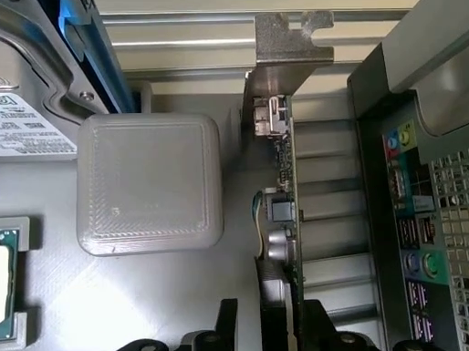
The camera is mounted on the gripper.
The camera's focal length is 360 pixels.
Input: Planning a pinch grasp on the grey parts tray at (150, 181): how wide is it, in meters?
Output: ~0.028 meters
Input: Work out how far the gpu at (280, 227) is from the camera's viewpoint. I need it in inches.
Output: ~5.3 inches
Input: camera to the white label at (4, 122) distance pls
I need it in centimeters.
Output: ~13.2 centimeters
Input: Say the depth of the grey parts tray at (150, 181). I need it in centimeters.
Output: ~6.9 centimeters
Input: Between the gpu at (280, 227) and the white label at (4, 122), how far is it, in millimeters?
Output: ~110 millimeters
